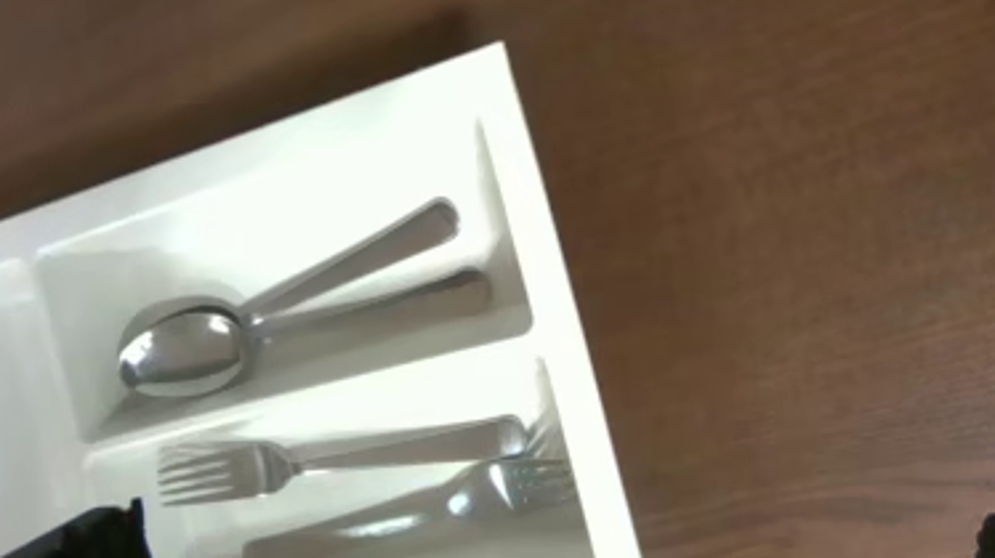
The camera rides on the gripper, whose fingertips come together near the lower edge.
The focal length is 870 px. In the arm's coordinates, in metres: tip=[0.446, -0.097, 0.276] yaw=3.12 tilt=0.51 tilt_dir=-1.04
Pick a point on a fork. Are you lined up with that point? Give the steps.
Fork: at (208, 468)
Where the gripper would land: (745, 324)
Error right in the picture ≈ -0.262 m
Error up in the picture ≈ -0.082 m
Picture right, in the arm's axes = (cos(yaw), sin(yaw)) = (cos(3.12), sin(3.12)) = (-1.000, 0.022)
Picture up, in the arm's axes = (-sin(yaw), cos(yaw)) = (-0.022, -1.000)
Move = error right * picture right + error up * picture up = -0.262 * (-1.000, 0.022) + (-0.082) * (-0.022, -1.000) = (0.264, 0.076) m
New position = tip + move = (0.446, -0.097) + (0.264, 0.076) = (0.710, -0.021) m
Length of the move = sqrt(0.264^2 + 0.076^2) = 0.275 m
Lined up (within 0.02 m)? 0.275 >= 0.02, so no
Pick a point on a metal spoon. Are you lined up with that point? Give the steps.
Metal spoon: at (192, 338)
Where the gripper would land: (745, 324)
Error right in the picture ≈ -0.265 m
Error up in the picture ≈ -0.015 m
Picture right, in the arm's axes = (cos(yaw), sin(yaw)) = (cos(3.12), sin(3.12)) = (-1.000, 0.022)
Picture up, in the arm's axes = (-sin(yaw), cos(yaw)) = (-0.022, -1.000)
Move = error right * picture right + error up * picture up = -0.265 * (-1.000, 0.022) + (-0.015) * (-0.022, -1.000) = (0.265, 0.009) m
New position = tip + move = (0.446, -0.097) + (0.265, 0.009) = (0.711, -0.088) m
Length of the move = sqrt(0.265^2 + 0.009^2) = 0.265 m
Lined up (within 0.02 m)? 0.265 >= 0.02, so no
